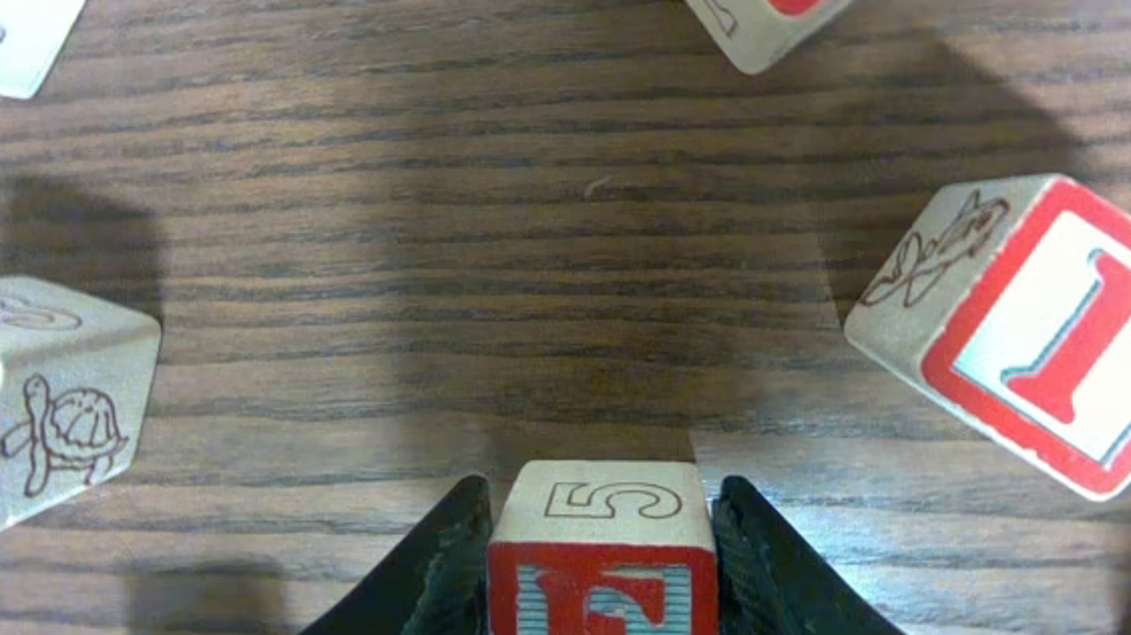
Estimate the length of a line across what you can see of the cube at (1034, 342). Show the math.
Actual span: about 3.0 cm
Opposite edges: (977, 429), (1121, 212)
Apparent span = sqrt((1121 - 977)^2 + (429 - 212)^2) = 260 px
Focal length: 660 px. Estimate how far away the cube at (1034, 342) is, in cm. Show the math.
Distance from the camera = focal length * actual span / apparent span = 660 * 3.0 / 260 = 7.6 cm
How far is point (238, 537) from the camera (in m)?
0.119
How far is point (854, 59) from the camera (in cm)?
10.4
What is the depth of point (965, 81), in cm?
10.3
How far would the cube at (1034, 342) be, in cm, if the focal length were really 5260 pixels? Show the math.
Distance from the camera = focal length * actual span / apparent span = 5260 * 3.0 / 260 = 60.7 cm
